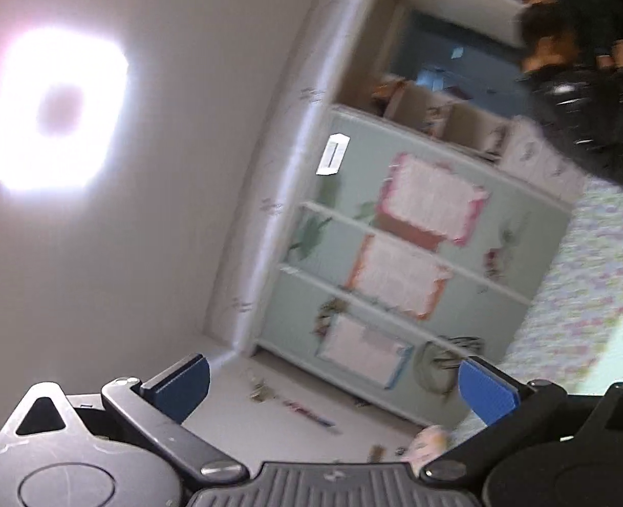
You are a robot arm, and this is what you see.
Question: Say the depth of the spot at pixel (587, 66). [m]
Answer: 0.805 m.

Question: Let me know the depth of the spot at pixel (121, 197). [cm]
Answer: 193.5 cm.

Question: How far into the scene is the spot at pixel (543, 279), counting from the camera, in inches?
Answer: 94.7 in.

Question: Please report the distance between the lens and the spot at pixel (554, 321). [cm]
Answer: 128.8 cm.

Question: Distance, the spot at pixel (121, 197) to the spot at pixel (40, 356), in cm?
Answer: 100.5 cm.

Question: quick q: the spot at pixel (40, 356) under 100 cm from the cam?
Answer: No.

